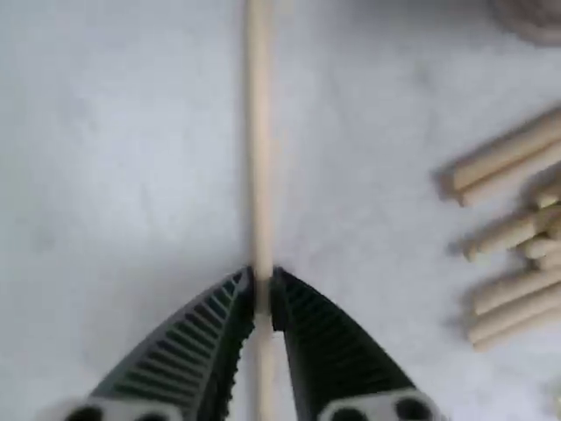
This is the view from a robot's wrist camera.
If I'm looking through this camera, how far away is the single chopstick located at (258,132)? Roughly is fine. Spell it out. -> Thirteen centimetres.
What's the distance to point (343,60) from the camera position? Roughly is fine. Spell it out. -> Twelve centimetres.
Distance of point (220,125) from the lens? Roughly is fine. Spell it out. -> Thirteen centimetres.
If I'm looking through this camera, how far away is point (343,326)? Roughly is fine. Spell it out. -> Ten centimetres.
Tell me which of point (364,254) and point (197,378) is more distant from the lens. -> Point (364,254).
Point (284,96) is it farther from camera than point (105,320)? Yes or no? -> No.
